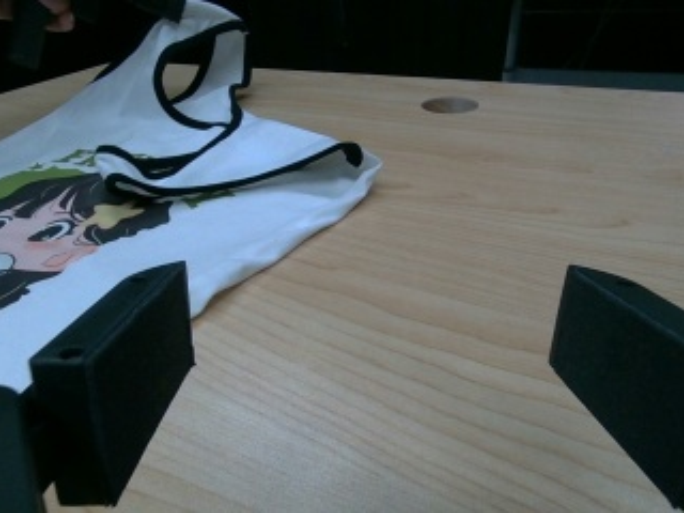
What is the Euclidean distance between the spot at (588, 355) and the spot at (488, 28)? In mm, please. 2005 mm.
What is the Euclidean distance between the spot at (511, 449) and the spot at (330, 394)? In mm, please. 60 mm.
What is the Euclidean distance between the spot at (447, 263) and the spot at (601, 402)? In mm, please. 134 mm.
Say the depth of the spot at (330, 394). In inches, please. 6.3 in.
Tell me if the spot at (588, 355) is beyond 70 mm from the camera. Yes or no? Yes.
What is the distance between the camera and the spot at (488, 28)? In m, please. 1.805 m.
